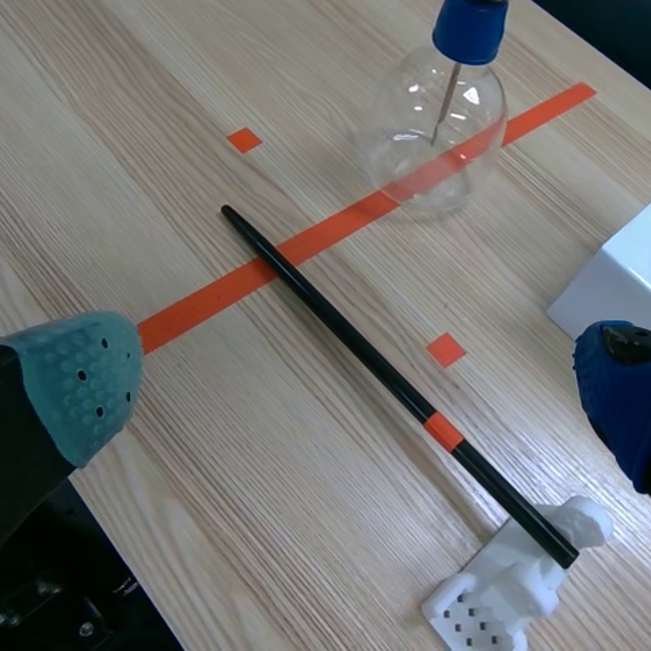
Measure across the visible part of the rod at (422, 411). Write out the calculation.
Physical size ≈ 29.6 cm
Endpoints: (221, 210), (573, 562)
Size in the image = √((573 − 221)² + (562 − 210)²) = 498 px
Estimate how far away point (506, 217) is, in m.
0.41
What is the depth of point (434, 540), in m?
0.28
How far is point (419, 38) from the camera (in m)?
0.50
